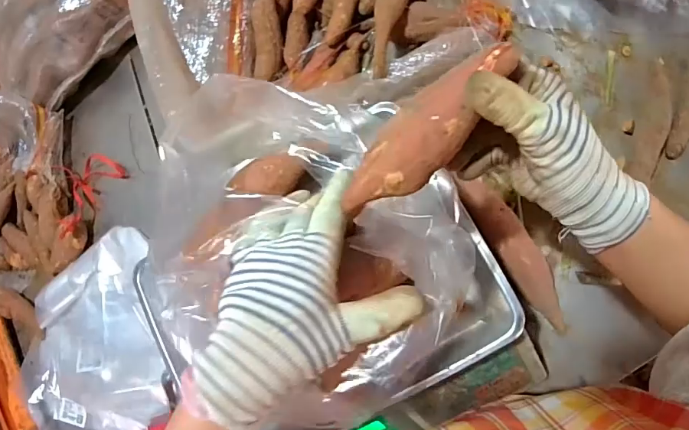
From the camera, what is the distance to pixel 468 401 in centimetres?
43.8

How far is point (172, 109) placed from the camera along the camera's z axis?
1.601 ft

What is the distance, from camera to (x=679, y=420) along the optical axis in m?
0.19

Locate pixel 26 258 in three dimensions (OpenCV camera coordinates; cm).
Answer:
(-55.0, 7.8, 67.5)

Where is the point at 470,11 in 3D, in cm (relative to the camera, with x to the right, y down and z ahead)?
(14.3, -23.2, 48.8)

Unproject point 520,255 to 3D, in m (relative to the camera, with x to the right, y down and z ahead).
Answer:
(0.177, 0.042, 0.452)

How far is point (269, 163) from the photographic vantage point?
1.295 ft

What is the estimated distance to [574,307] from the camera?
1.525 ft

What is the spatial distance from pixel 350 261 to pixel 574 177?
17.2 cm

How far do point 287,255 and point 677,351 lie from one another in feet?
0.95

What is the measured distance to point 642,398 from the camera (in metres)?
0.24

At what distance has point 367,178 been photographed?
27.2 centimetres

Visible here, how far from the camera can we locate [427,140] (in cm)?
25.1

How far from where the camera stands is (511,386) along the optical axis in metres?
0.44
